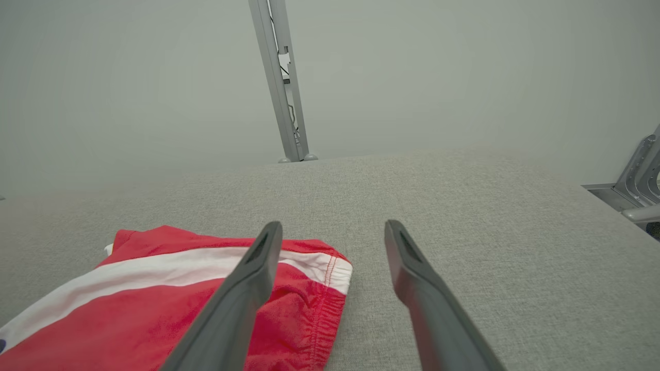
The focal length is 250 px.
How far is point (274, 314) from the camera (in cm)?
14.2
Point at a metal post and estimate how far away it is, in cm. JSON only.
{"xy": [280, 83], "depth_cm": 60.4}
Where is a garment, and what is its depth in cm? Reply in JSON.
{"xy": [154, 304], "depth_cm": 15.1}
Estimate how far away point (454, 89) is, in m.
0.611
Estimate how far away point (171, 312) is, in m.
0.148
